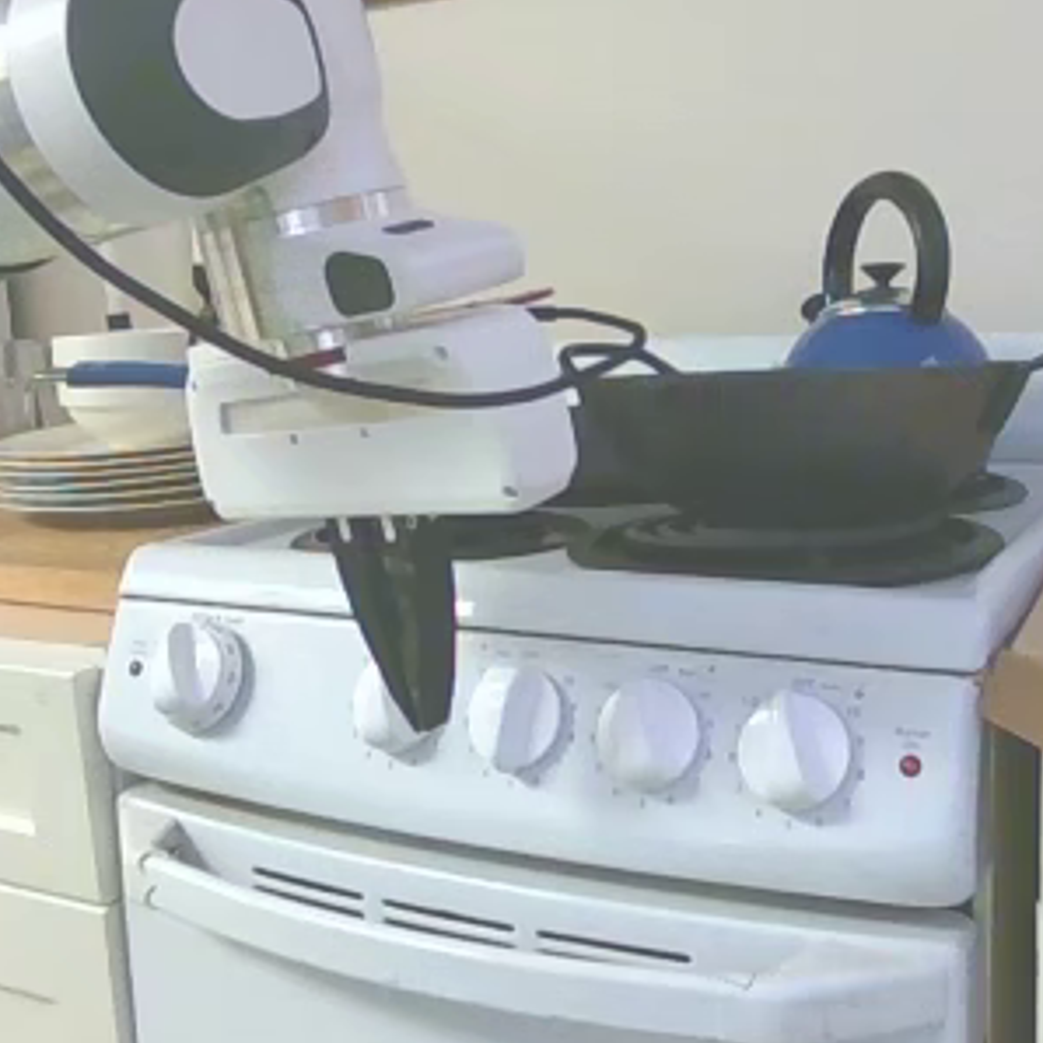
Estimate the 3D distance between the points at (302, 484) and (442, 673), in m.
0.099
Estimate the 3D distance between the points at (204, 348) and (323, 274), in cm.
13.5
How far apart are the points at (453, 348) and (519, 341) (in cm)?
3.1
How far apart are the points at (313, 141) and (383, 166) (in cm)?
5.4
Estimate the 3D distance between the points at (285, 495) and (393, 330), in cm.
11.9
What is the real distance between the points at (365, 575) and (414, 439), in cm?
8.3
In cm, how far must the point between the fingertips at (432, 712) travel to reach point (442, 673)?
2.2
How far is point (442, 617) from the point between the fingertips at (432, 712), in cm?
4.6
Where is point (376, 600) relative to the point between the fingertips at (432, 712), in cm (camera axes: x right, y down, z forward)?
-2.2, -5.0, -1.5
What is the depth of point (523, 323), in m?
0.520
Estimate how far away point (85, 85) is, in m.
0.422
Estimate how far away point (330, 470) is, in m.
0.568
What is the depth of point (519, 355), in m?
0.511
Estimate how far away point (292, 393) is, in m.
0.574
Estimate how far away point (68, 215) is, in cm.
45.8
